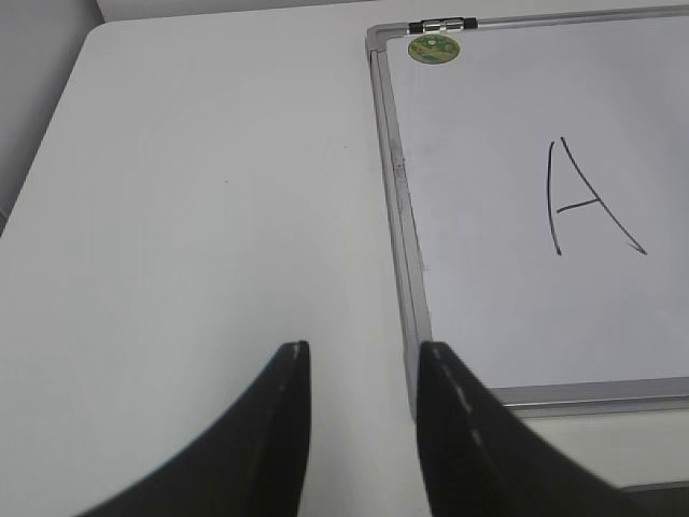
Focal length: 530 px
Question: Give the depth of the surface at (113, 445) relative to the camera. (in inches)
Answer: approximately 13.5 in

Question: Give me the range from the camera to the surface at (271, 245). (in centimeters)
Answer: approximately 43.8 cm

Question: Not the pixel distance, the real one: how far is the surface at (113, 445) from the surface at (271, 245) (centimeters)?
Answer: approximately 18.2 cm

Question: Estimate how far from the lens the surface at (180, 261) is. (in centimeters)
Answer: approximately 43.2 cm

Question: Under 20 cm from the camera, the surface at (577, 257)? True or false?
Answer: false

